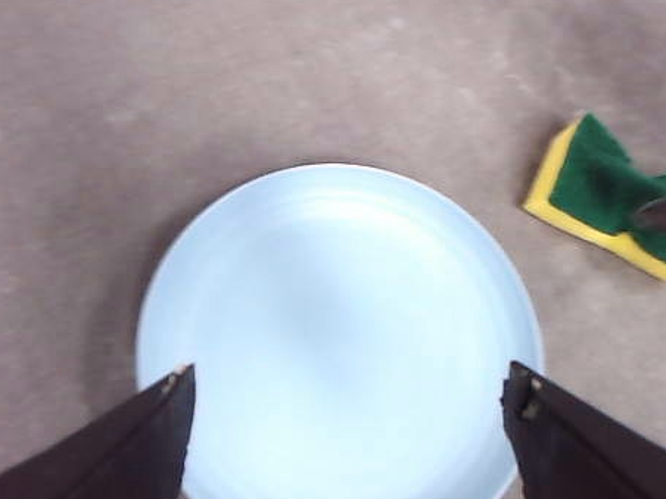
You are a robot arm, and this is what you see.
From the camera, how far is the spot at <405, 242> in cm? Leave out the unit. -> 37.8
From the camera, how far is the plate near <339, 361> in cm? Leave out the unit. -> 35.3
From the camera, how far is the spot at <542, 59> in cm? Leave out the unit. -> 44.9
